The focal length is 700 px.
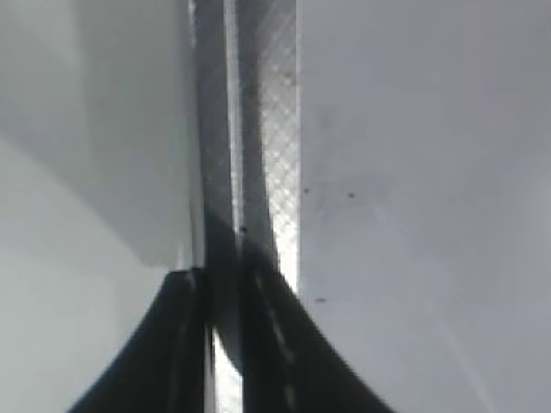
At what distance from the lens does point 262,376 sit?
3.67 inches

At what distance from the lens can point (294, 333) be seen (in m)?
0.096

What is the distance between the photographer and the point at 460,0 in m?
0.130

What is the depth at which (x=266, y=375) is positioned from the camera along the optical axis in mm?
91

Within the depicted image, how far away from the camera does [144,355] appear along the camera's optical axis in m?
0.090

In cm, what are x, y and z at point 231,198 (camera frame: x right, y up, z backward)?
(-0.8, 0.1, -12.2)

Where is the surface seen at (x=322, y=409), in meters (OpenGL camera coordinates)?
(0.005, -0.022, -0.080)

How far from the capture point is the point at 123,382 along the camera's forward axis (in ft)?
0.274

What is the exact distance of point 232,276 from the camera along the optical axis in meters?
0.128

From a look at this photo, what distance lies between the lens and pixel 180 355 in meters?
0.090

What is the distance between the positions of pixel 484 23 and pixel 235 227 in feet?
0.197

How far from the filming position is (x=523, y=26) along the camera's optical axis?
0.134 meters

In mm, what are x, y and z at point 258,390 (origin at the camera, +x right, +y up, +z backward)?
(-2, -25, -97)
